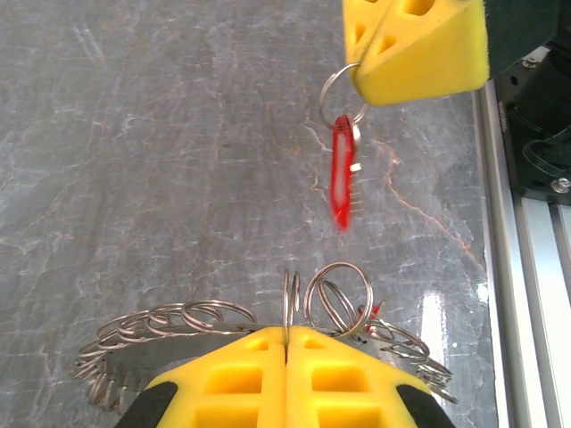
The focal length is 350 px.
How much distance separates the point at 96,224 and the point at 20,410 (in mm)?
129

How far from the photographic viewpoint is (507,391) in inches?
8.65

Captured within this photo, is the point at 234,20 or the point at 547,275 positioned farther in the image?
the point at 234,20

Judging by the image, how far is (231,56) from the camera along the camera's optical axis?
15.83 inches

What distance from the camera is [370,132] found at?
1.116ft

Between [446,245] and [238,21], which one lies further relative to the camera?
[238,21]

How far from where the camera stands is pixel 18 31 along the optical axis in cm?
41.7

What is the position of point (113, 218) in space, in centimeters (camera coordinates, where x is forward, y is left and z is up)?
(27.8, 13.3, -0.3)

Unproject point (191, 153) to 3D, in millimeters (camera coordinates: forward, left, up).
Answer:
(318, 81, 55)

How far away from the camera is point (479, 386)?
21.8cm

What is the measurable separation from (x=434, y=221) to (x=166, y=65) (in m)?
0.323

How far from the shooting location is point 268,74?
1.263 feet

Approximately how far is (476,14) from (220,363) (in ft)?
0.343

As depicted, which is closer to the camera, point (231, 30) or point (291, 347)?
point (291, 347)

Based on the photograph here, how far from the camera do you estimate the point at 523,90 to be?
0.327 meters

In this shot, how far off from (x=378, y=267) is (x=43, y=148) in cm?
31.1

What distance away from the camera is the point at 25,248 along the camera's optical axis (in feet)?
0.858
